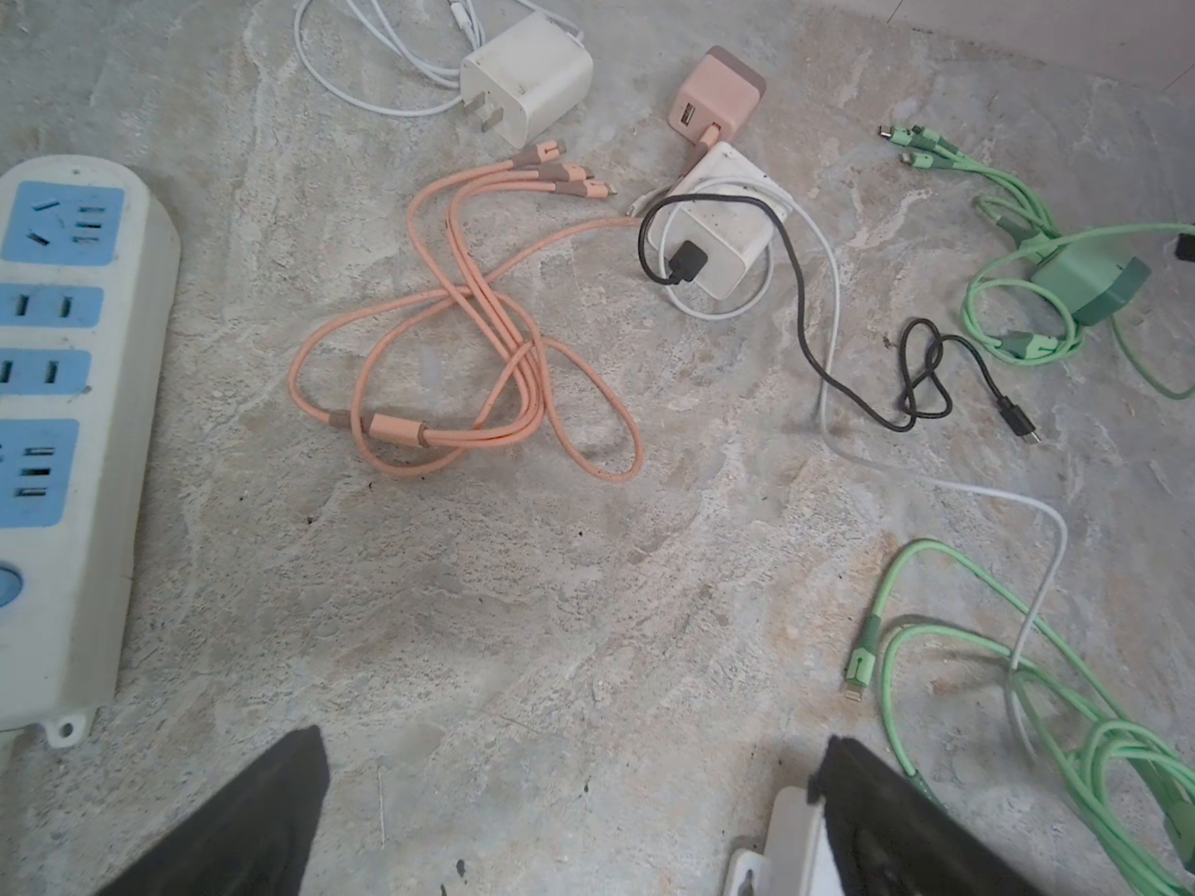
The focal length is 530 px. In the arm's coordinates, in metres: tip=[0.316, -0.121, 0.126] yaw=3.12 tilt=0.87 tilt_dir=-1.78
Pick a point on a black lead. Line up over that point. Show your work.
Black lead: pixel (690, 262)
Spot straight below the gripper: (498, 716)
Offset right in the picture ≈ 0.086 m
Offset up in the picture ≈ 0.196 m
Picture right, in the arm's axes = (cos(yaw), sin(yaw)) = (cos(3.12), sin(3.12)) = (-1.000, 0.022)
Picture up, in the arm's axes = (-sin(yaw), cos(yaw)) = (-0.022, -1.000)
Move = offset right × picture right + offset up × picture up = 0.086 × (-1.000, 0.022) + 0.196 × (-0.022, -1.000) = (-0.090, -0.194) m
New position = tip + move = (0.316, -0.121) + (-0.090, -0.194) = (0.226, -0.315) m
Distance to move = √((-0.090)² + (-0.194)²) = 0.214 m
Lined up before moving (within 0.02 m)? 0.214 ≥ 0.02, so no
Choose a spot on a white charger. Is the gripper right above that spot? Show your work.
White charger: pixel (526, 74)
Spot straight below the gripper: (498, 716)
Offset right in the picture ≈ -0.002 m
Offset up in the picture ≈ 0.286 m
Picture right, in the arm's axes = (cos(yaw), sin(yaw)) = (cos(3.12), sin(3.12)) = (-1.000, 0.022)
Picture up, in the arm's axes = (-sin(yaw), cos(yaw)) = (-0.022, -1.000)
Move = offset right × picture right + offset up × picture up = -0.002 × (-1.000, 0.022) + 0.286 × (-0.022, -1.000) = (-0.004, -0.286) m
New position = tip + move = (0.316, -0.121) + (-0.004, -0.286) = (0.312, -0.407) m
Distance to move = √((-0.004)² + (-0.286)²) = 0.286 m
Lined up (within 0.02 m)? 0.286 ≥ 0.02, so no
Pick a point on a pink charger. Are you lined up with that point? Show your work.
Pink charger: pixel (718, 100)
Spot straight below the gripper: (498, 716)
Offset right in the picture ≈ 0.110 m
Offset up in the picture ≈ 0.300 m
Picture right, in the arm's axes = (cos(yaw), sin(yaw)) = (cos(3.12), sin(3.12)) = (-1.000, 0.022)
Picture up, in the arm's axes = (-sin(yaw), cos(yaw)) = (-0.022, -1.000)
Move = offset right × picture right + offset up × picture up = 0.110 × (-1.000, 0.022) + 0.300 × (-0.022, -1.000) = (-0.117, -0.298) m
New position = tip + move = (0.316, -0.121) + (-0.117, -0.298) = (0.199, -0.419) m
Distance to move = √((-0.117)² + (-0.298)²) = 0.320 m
Lined up (within 0.02 m)? 0.320 ≥ 0.02, so no
